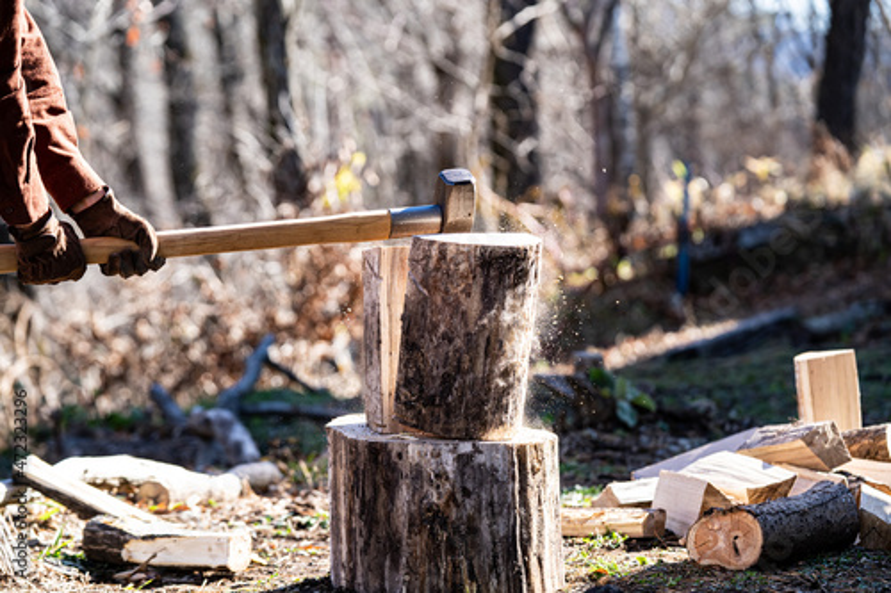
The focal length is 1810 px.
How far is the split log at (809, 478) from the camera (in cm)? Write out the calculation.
Edges: (788, 494), (848, 485)
True size: about 24.2 cm
Size in the image = sqrt((848 - 788)^2 + (494 - 485)^2) = 61 px
Depth = focal length * true size / size in the image = 1810 * 24.2 / 61 = 718.1 cm
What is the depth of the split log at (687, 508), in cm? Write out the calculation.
Edges: (664, 528), (719, 490)
True size: about 25.6 cm
Size in the image = sqrt((719 - 664)^2 + (528 - 490)^2) = 67 px
Depth = focal length * true size / size in the image = 1810 * 25.6 / 67 = 691.6 cm
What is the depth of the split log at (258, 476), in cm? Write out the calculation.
Edges: (229, 473), (275, 464)
True size: about 25.7 cm
Size in the image = sqrt((275 - 229)^2 + (473 - 464)^2) = 47 px
Depth = focal length * true size / size in the image = 1810 * 25.7 / 47 = 989.7 cm
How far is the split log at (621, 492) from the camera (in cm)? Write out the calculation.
Edges: (592, 500), (653, 499)
True size: about 25.7 cm
Size in the image = sqrt((653 - 592)^2 + (500 - 499)^2) = 61 px
Depth = focal length * true size / size in the image = 1810 * 25.7 / 61 = 762.6 cm
